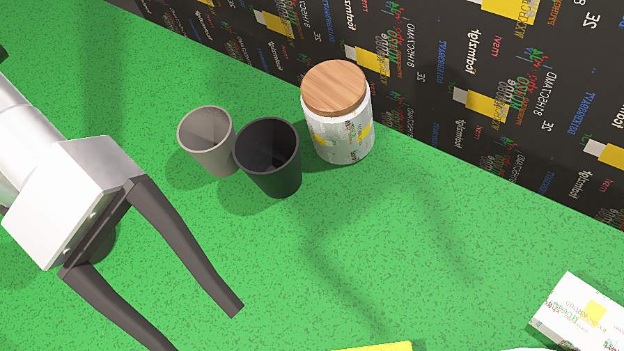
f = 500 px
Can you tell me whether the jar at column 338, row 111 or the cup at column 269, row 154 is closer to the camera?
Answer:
The jar
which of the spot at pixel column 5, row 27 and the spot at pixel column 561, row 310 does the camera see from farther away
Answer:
The spot at pixel column 5, row 27
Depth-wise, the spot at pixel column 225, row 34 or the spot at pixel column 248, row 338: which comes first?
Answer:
The spot at pixel column 248, row 338
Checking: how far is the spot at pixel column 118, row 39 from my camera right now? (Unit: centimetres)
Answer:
85.7 centimetres
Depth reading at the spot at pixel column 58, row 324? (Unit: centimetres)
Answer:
61.9 centimetres
